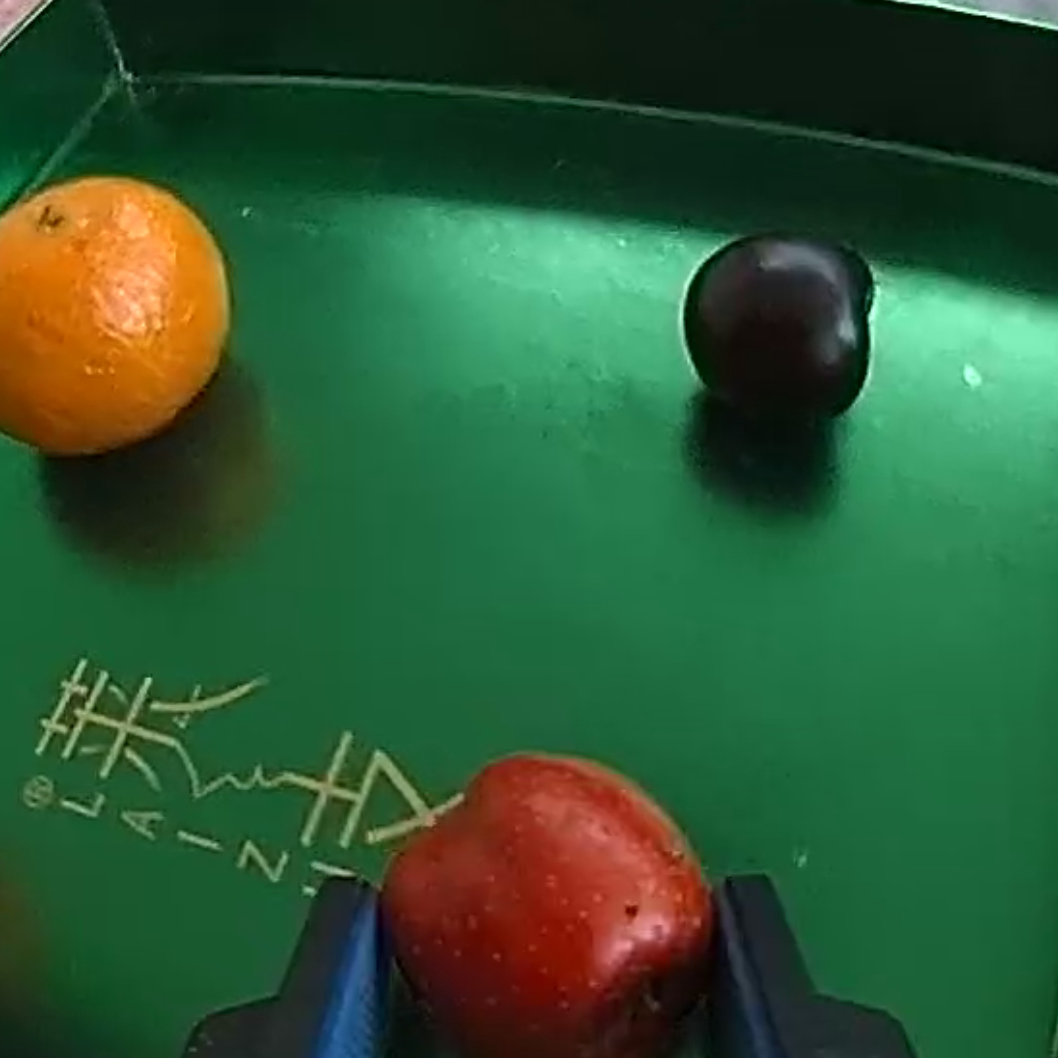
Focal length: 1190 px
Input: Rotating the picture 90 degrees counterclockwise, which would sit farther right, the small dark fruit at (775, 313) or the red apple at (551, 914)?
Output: the red apple
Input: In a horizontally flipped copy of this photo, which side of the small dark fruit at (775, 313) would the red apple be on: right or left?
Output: right
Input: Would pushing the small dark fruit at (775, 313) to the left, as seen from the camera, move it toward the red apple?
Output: yes
